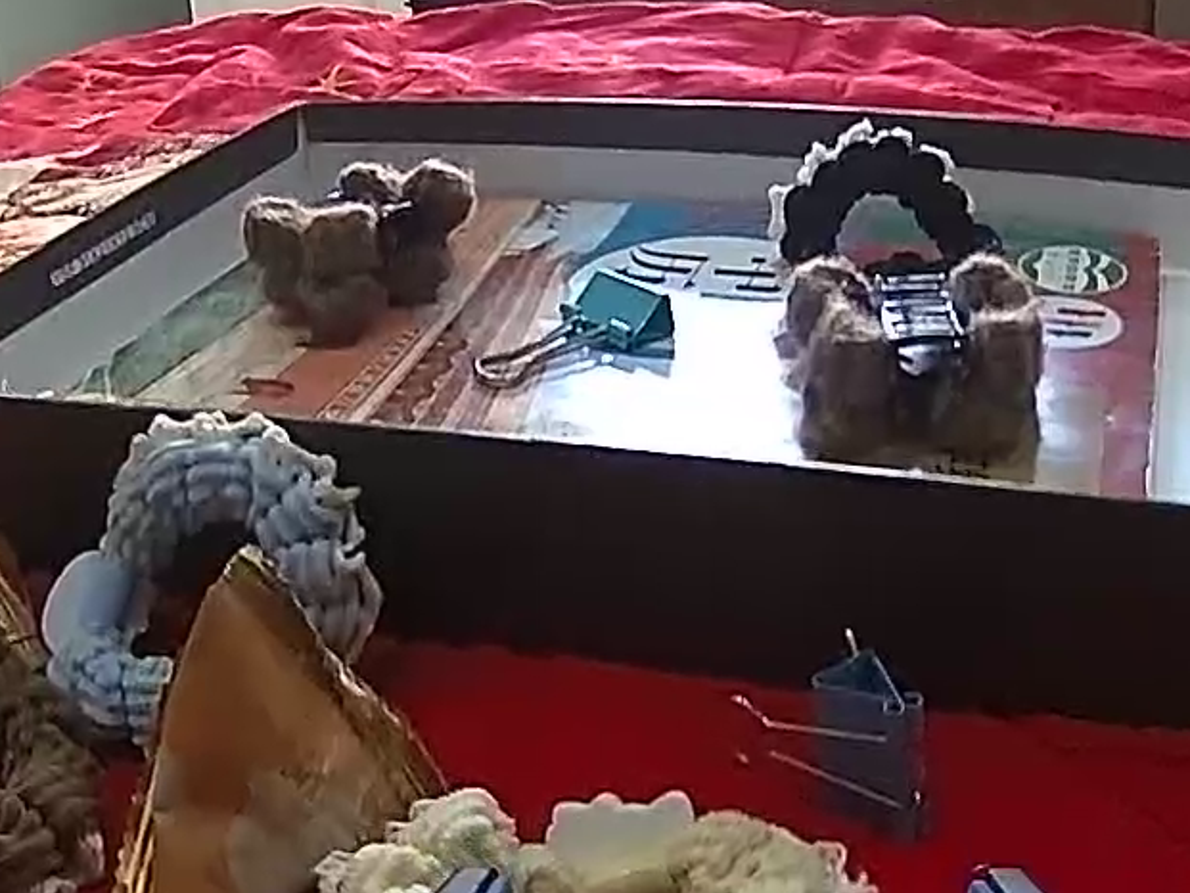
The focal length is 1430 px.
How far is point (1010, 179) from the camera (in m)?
0.40
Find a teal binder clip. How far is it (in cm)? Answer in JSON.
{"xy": [617, 319], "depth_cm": 34.4}
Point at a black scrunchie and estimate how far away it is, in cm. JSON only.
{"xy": [863, 175], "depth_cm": 35.5}
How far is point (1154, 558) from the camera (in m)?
0.21
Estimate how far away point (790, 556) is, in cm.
22.4
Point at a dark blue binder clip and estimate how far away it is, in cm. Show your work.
Position in the image: (867, 736)
Opposite edges: (809, 688), (928, 821)
Apparent size = √((928 - 809)² + (821 - 688)²) = 178 px
Real size ≈ 2.6 cm
Depth = focal length · real size / apparent size = 1430 · 2.6 / 178 = 20.9 cm
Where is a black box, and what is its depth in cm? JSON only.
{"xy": [677, 589], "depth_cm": 23.3}
